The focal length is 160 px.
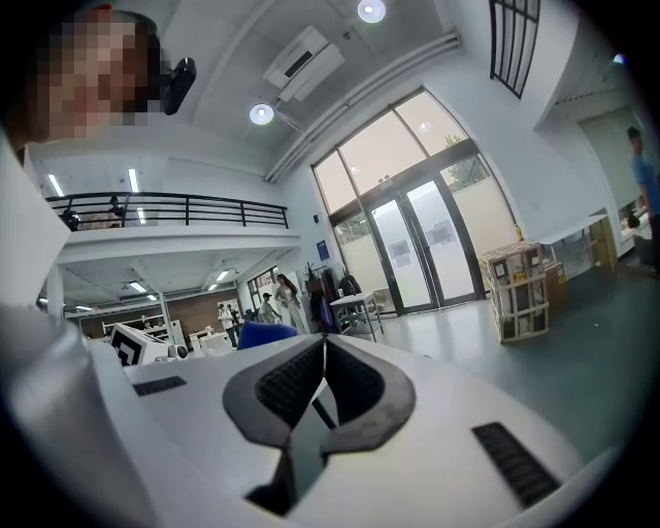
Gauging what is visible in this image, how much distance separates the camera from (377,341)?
223.1cm

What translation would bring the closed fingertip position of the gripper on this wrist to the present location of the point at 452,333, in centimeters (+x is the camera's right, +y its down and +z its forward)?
(164.4, 91.5, 152.2)

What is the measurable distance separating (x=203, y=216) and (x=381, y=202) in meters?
3.740

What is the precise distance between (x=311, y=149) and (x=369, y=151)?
1556 mm

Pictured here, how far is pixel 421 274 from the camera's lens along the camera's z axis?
8.883ft

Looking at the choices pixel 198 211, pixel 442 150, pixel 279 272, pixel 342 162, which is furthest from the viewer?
pixel 279 272

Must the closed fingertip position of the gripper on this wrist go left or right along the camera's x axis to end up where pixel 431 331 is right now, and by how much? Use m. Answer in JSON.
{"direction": "right", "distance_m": 1.513}

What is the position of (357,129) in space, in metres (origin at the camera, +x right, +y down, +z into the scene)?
(0.711, -3.185, 3.106)

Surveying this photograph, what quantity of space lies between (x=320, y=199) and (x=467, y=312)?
3889 millimetres

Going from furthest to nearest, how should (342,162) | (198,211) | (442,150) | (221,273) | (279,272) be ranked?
(279,272)
(221,273)
(342,162)
(198,211)
(442,150)

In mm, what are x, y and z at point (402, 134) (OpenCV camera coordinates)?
(1552, -2620, 2543)

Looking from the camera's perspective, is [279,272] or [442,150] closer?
[442,150]

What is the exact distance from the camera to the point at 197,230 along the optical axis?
7.612 feet

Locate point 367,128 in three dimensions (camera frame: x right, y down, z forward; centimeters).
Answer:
(93.6, -312.7, 298.7)

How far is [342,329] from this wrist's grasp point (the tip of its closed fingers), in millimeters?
3271

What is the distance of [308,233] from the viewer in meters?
3.981

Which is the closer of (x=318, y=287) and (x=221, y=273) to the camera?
(x=318, y=287)

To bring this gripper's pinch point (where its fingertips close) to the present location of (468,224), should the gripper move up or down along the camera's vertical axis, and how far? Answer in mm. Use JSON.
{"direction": "up", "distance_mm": 670}

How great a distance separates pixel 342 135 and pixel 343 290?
3.697 meters

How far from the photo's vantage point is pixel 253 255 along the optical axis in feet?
14.606

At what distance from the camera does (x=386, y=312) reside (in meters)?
3.177

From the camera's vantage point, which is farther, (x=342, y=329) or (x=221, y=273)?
(x=221, y=273)

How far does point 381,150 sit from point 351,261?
2626 mm

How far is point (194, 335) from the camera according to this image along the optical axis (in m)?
5.014

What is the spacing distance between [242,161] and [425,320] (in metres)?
5.785

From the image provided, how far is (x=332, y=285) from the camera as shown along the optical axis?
10.921 feet

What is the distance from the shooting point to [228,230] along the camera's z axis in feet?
9.138
